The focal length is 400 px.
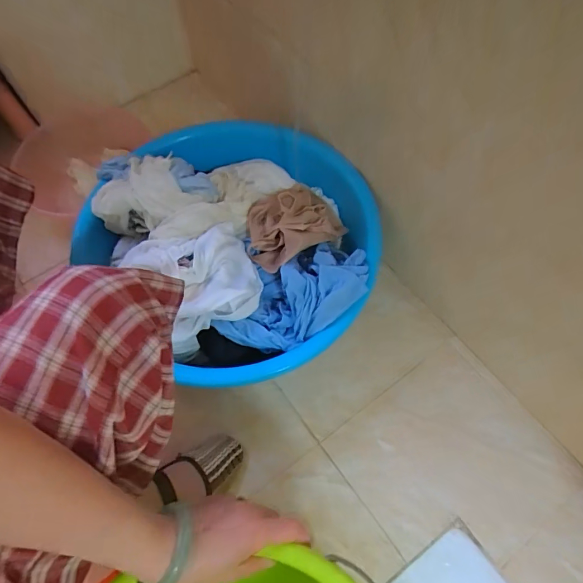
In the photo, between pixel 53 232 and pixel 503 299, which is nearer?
pixel 503 299

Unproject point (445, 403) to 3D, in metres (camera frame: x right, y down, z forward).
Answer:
(0.267, 0.193, 0.697)

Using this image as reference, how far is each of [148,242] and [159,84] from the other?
623 mm

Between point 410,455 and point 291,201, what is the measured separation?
459mm

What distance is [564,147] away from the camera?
0.472 meters

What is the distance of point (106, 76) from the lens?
100.6cm

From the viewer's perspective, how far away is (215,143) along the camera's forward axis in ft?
2.493

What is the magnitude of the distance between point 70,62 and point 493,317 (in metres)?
1.133

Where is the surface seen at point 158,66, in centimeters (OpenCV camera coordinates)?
(-31.4, -53.1, 95.3)

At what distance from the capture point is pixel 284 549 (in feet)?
1.168

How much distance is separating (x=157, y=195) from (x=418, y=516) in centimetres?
64.2

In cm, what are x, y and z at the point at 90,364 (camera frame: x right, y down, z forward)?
(-14.8, 5.4, 29.8)

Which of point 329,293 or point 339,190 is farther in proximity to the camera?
point 339,190

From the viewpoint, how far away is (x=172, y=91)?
1021mm

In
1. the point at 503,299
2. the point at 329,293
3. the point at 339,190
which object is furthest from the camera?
the point at 339,190

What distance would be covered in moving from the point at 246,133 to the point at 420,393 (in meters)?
0.568

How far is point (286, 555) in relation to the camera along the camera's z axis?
1.164 ft

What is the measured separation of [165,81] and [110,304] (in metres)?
0.879

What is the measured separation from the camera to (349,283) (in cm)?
57.3

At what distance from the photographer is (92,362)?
29.9cm

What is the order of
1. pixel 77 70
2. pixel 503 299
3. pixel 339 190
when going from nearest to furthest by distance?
pixel 503 299 < pixel 339 190 < pixel 77 70

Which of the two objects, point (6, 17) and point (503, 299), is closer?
point (503, 299)

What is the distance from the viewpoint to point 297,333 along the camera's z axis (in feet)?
1.925
